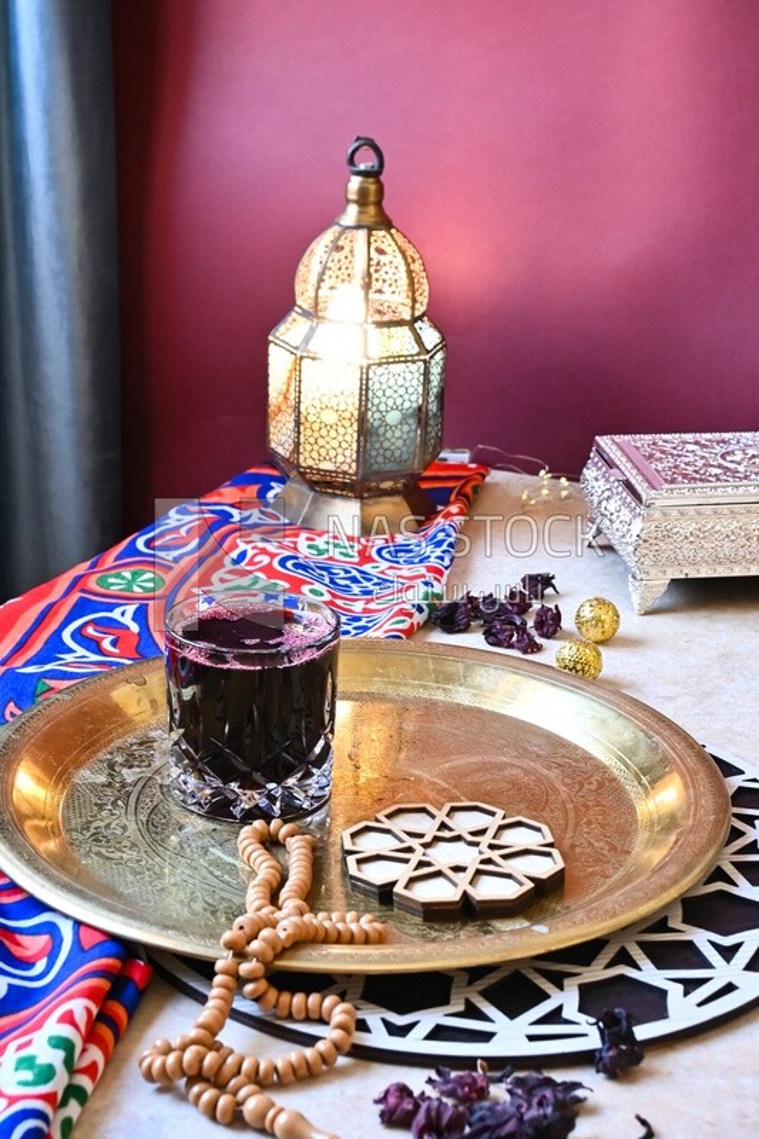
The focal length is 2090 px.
Before I do anything, I need to know how wide the ornate metal lantern at (356, 363) is. Measure in feet.
=> 0.4 feet
What's your best estimate of how long the lantern dome top at (362, 256) is (feet)?
=> 0.4 feet
Before the grasp: does the dark red hibiscus drink at (251, 702) fit within a 0.2 feet grip aperture?
=> no
Say the depth of the dark red hibiscus drink at (251, 702). Measure in feet.
=> 3.2 feet
Tell me how long the ornate metal lantern at (356, 363) is, end to end. Measure in feet.
=> 0.8 feet
Planning a pinch grasp: is the lantern dome top at (362, 256) narrower than the 0.5 feet finger gap?
=> yes
